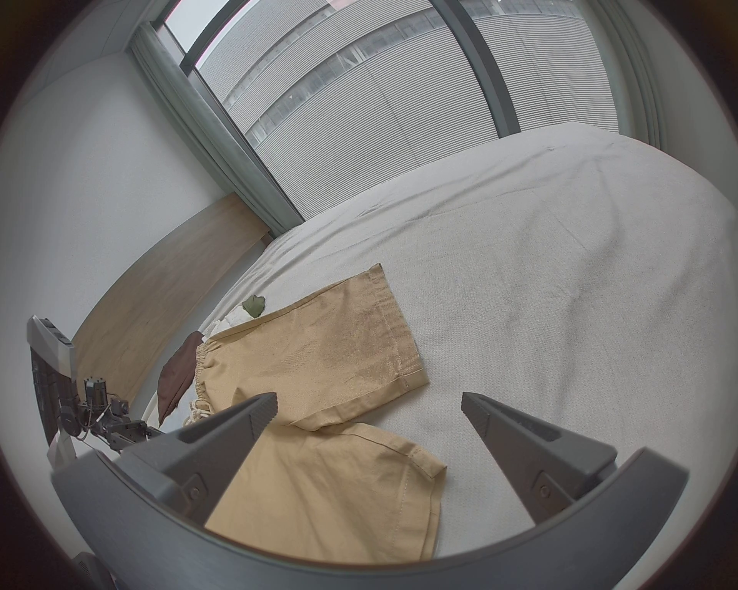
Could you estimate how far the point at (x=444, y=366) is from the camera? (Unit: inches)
6.6 in
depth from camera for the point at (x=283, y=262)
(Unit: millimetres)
740 mm
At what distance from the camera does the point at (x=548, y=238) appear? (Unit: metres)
0.191 m
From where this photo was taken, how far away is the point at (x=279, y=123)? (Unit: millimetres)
902 mm
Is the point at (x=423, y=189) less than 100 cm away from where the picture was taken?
yes
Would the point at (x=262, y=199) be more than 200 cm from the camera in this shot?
no
